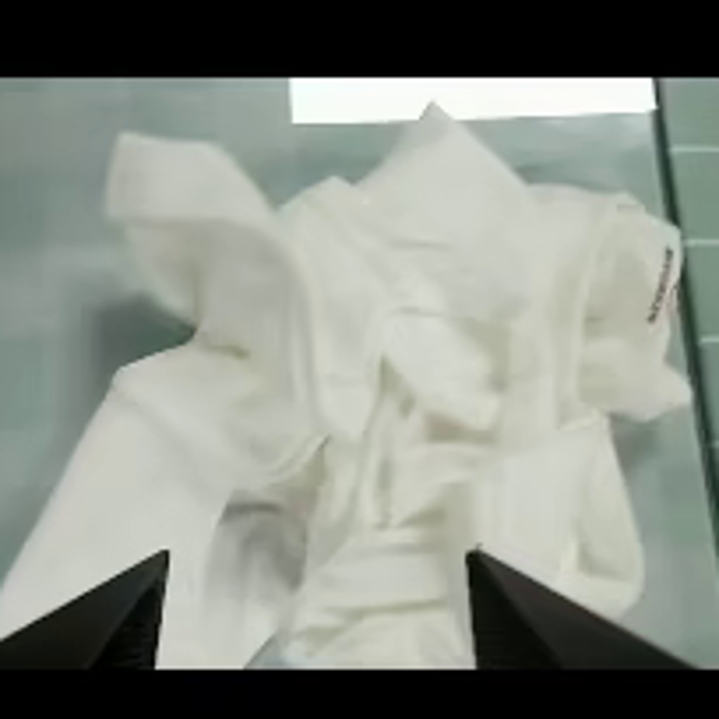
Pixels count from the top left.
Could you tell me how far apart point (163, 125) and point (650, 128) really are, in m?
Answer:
~0.249 m.
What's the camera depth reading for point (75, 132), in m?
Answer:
~0.392 m.
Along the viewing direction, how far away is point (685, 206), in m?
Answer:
~0.431 m.
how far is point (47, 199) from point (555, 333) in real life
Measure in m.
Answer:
~0.241 m.
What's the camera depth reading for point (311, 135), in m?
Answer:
~0.411 m.
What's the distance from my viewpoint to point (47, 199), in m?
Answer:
~0.381 m.
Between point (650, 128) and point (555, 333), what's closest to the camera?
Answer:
Point (555, 333).
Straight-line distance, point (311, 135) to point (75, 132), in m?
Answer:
~0.115 m.
